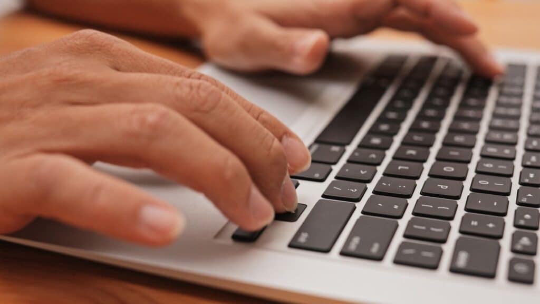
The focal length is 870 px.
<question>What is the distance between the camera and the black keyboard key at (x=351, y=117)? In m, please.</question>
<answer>0.426</answer>
